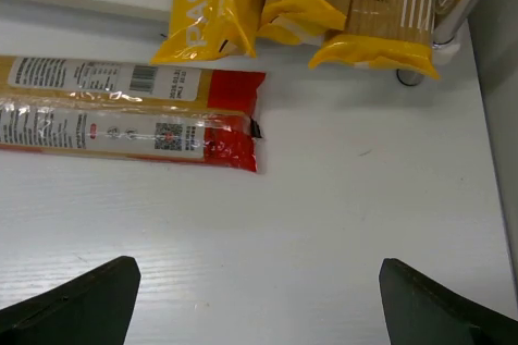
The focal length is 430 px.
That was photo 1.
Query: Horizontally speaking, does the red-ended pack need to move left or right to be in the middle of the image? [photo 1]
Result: Right.
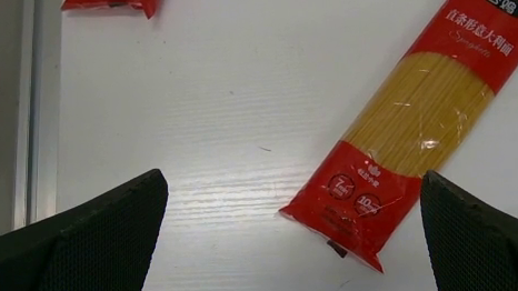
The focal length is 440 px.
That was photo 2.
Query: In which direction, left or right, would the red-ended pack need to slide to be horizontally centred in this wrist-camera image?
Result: Left.
